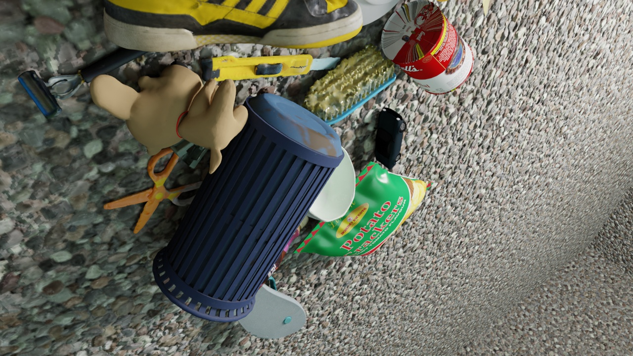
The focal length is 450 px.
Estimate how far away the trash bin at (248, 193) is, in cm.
54.4
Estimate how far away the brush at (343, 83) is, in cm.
60.1
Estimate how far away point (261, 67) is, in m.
0.522
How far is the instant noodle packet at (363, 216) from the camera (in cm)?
79.6
